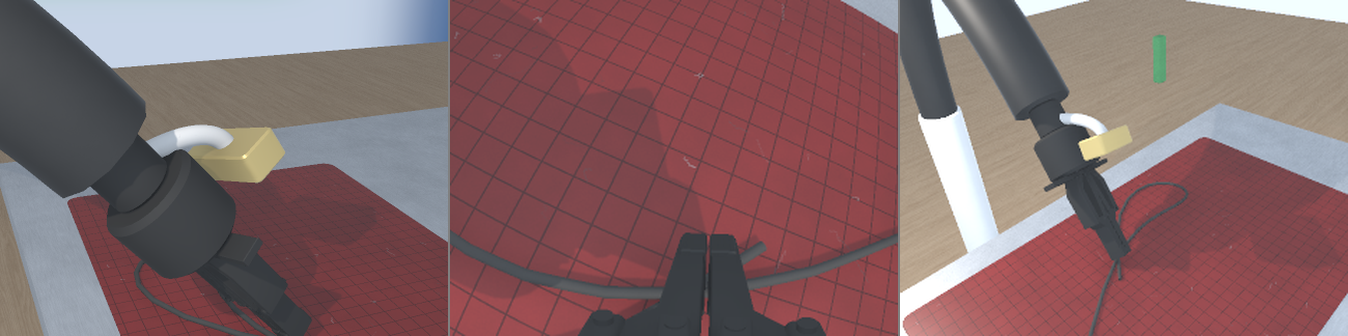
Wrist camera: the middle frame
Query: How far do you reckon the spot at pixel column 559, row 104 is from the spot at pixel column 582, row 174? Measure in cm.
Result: 3.5
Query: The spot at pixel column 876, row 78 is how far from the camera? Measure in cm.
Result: 21.5
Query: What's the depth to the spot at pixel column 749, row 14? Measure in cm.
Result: 21.3
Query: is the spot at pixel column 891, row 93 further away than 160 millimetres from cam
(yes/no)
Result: Yes.
